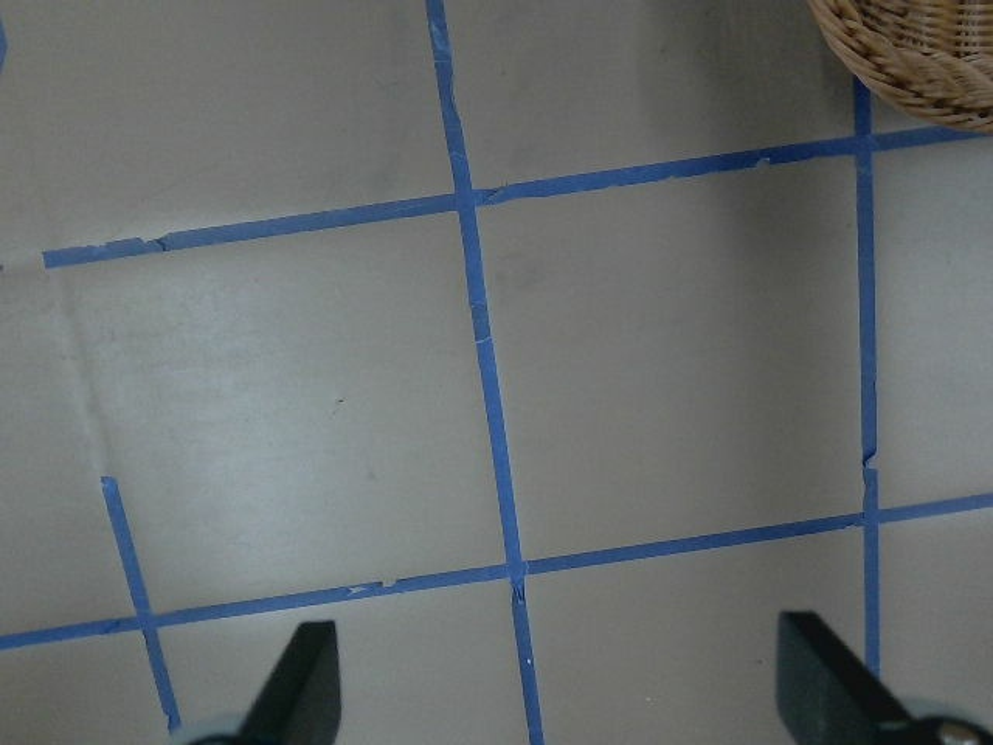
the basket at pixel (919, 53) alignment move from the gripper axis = right: 8.7 inches / up: 8.2 inches
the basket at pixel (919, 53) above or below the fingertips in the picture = above
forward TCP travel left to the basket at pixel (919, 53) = 10.4 inches
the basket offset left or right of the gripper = right: 8.7 inches
